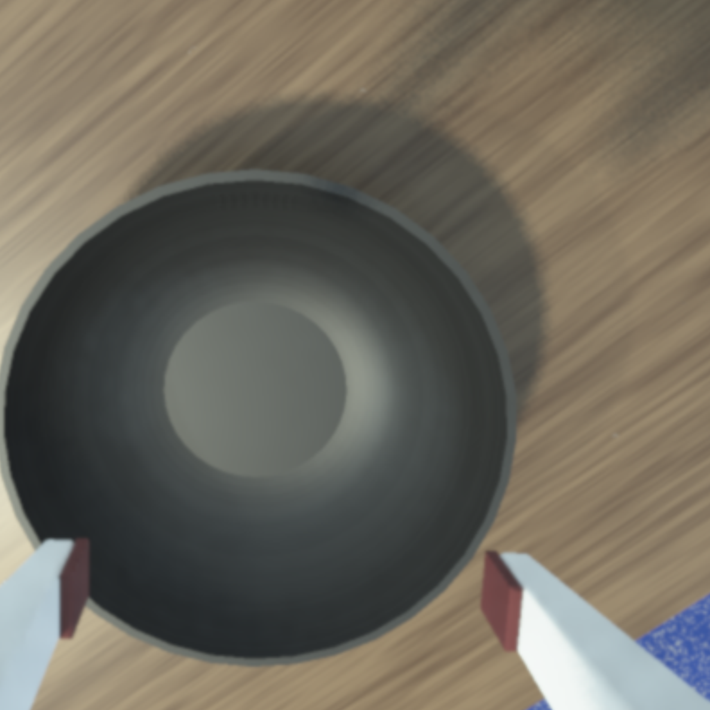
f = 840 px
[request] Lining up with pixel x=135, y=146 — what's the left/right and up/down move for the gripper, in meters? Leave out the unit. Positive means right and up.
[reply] [-0.046, 0.084]
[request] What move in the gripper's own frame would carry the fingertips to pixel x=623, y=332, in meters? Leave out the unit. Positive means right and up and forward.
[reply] [0.134, 0.016, 0.169]
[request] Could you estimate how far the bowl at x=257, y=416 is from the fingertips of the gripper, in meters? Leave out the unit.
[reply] 0.171
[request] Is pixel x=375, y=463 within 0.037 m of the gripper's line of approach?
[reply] Nope.
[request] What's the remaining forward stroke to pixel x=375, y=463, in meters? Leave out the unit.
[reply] 0.163
